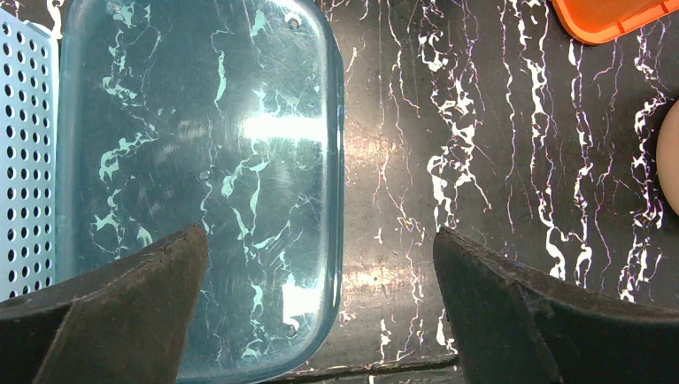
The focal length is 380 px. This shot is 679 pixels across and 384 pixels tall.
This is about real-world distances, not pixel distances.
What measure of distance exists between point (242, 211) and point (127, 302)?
28.0 cm

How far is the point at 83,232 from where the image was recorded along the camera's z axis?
328mm

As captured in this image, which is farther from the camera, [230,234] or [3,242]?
[230,234]

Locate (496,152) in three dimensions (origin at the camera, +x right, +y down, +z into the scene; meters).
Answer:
(0.176, -0.044, 0.436)

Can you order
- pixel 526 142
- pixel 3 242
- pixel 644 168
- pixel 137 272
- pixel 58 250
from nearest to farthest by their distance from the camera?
pixel 137 272, pixel 3 242, pixel 58 250, pixel 526 142, pixel 644 168

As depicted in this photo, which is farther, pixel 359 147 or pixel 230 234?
pixel 359 147

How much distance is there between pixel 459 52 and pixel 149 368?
425 mm

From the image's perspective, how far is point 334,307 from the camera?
36.7cm

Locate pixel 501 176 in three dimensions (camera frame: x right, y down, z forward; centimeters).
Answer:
(18.2, -1.8, 43.8)

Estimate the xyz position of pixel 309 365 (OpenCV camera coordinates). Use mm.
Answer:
(-30, 173, 381)

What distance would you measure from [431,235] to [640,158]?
30.2cm

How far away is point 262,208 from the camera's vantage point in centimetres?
37.0

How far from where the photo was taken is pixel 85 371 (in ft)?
0.239

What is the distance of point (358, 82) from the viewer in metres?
0.396

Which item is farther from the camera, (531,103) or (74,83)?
(531,103)

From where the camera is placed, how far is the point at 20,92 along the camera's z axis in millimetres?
278

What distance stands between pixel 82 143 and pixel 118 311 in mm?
310

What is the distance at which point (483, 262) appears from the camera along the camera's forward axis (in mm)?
106

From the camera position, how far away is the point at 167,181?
1.140 feet

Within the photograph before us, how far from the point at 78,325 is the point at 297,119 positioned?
314mm

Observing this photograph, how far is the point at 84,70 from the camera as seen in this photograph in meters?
0.327

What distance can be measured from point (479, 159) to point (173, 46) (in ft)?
1.103

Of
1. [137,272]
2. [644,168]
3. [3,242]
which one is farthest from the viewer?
[644,168]
